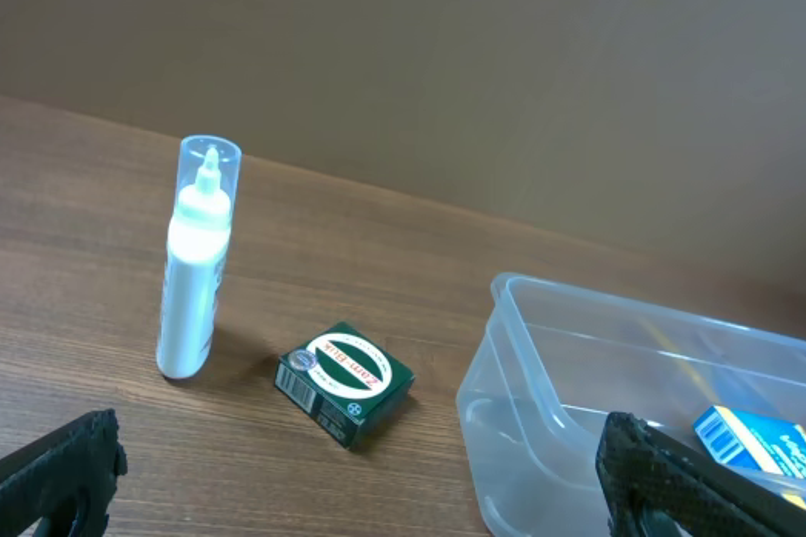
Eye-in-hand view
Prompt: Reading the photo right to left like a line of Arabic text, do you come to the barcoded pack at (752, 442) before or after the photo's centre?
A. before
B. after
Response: A. before

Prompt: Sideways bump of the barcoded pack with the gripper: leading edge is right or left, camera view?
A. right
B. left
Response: A. right

